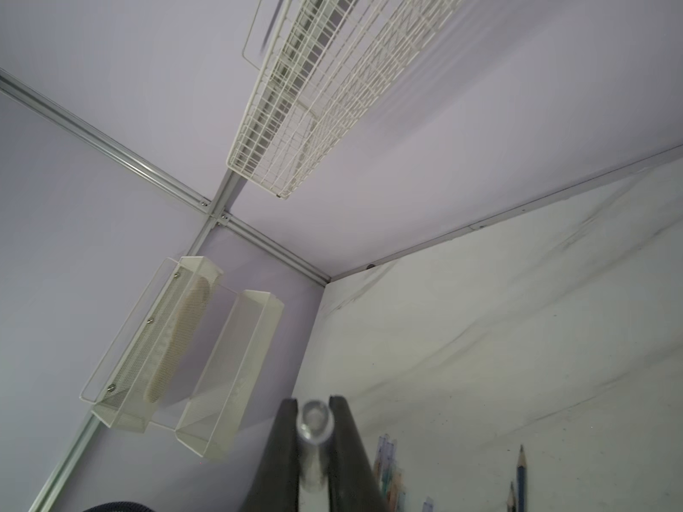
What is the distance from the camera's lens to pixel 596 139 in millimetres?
385

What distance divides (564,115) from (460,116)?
112 mm

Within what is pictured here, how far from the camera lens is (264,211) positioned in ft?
2.424

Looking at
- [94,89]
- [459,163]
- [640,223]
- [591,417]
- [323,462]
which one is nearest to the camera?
[323,462]

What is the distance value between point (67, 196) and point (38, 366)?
0.350 m

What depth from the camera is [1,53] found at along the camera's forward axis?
0.531m

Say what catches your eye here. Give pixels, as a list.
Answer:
- clear protective cover [313, 426]

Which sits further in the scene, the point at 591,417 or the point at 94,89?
the point at 94,89

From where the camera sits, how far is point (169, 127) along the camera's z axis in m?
0.577

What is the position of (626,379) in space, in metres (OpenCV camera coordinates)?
(0.254, 0.104, 0.292)

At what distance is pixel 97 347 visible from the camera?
22.45 inches

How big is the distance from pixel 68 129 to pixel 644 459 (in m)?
1.082

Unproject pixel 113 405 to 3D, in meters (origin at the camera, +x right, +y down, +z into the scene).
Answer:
(-0.463, 0.283, 0.538)

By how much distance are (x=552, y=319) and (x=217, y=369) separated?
646 mm

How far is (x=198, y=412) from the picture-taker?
626 millimetres

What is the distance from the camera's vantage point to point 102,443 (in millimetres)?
544

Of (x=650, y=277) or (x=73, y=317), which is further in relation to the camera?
(x=73, y=317)

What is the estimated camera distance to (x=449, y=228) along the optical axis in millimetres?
585
